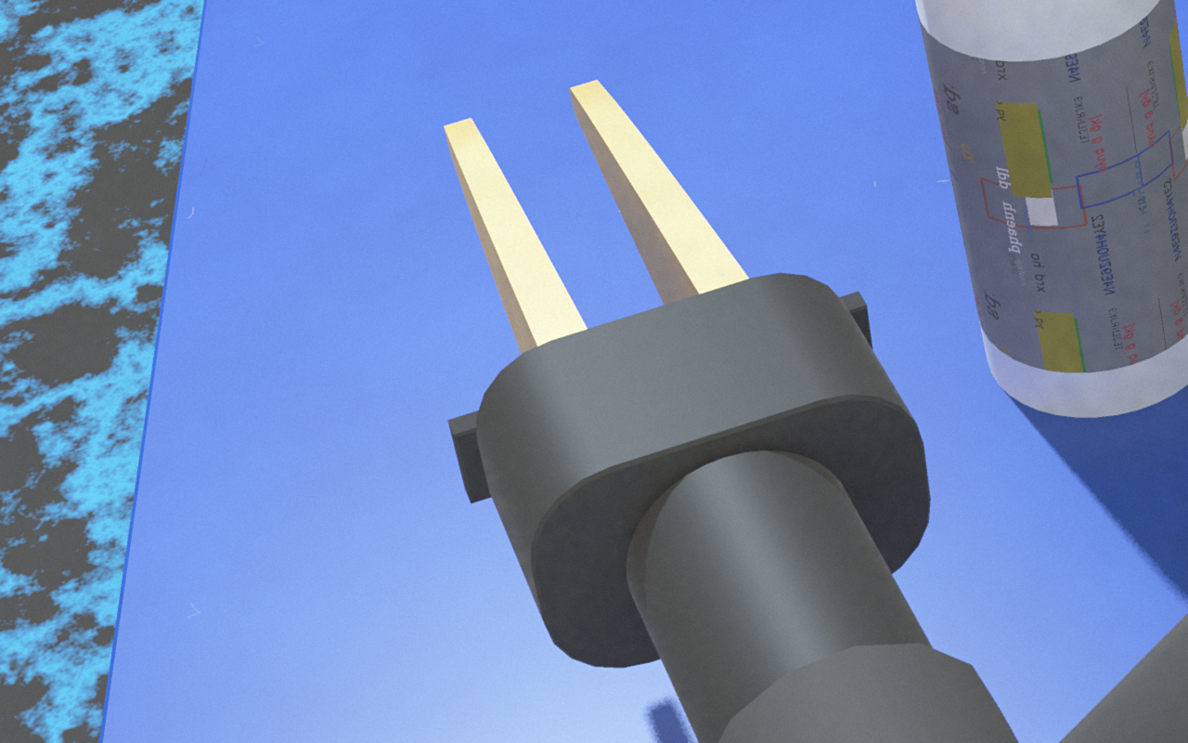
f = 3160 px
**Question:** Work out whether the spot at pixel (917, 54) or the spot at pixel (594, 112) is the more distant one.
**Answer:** the spot at pixel (917, 54)

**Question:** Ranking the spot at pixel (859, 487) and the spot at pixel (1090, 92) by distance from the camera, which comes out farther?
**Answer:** the spot at pixel (1090, 92)

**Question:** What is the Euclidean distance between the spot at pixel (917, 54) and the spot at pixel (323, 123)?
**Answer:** roughly 18.4 cm

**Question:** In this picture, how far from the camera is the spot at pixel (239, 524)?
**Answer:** roughly 83.5 cm

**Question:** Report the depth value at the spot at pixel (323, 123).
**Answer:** roughly 96.8 cm

